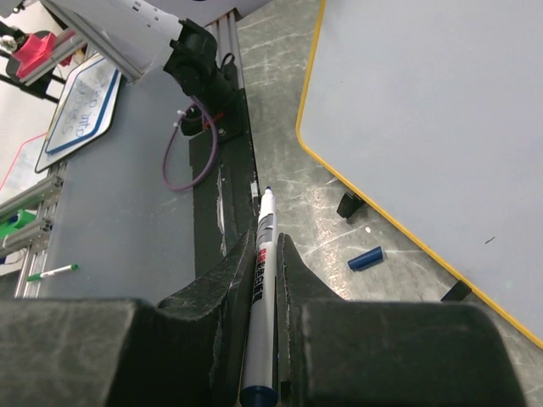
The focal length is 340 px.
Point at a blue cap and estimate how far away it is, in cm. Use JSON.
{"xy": [370, 258], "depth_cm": 37.5}
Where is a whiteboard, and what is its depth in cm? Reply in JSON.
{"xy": [421, 109], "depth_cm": 30.9}
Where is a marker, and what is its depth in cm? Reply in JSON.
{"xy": [257, 393], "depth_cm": 8.8}
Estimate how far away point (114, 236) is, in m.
0.611
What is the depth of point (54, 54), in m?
0.936
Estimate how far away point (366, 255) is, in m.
0.377
